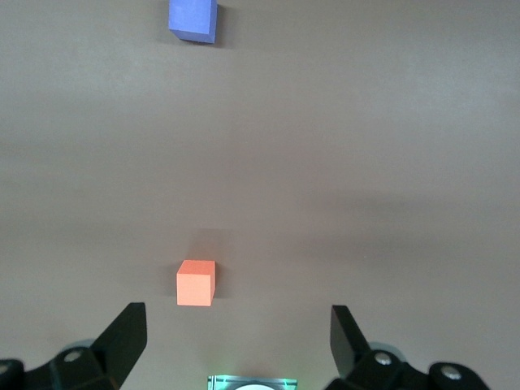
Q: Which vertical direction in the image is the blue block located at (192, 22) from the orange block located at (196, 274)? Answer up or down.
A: Up.
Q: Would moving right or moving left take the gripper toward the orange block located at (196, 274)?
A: Left.
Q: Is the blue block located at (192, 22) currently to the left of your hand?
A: Yes.
